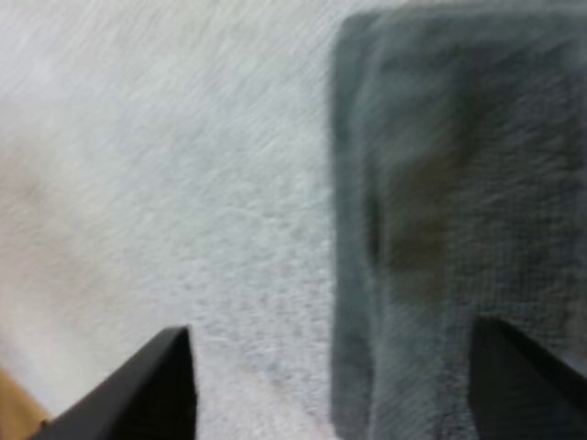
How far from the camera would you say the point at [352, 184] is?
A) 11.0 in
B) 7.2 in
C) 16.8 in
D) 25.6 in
B) 7.2 in

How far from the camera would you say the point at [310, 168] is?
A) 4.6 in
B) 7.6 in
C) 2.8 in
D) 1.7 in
B) 7.6 in

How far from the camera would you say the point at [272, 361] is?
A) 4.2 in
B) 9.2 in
B) 9.2 in

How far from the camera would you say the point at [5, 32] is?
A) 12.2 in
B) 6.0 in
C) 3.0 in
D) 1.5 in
A) 12.2 in

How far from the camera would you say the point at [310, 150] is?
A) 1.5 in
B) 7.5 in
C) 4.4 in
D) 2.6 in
B) 7.5 in

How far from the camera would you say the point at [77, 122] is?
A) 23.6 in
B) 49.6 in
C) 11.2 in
C) 11.2 in

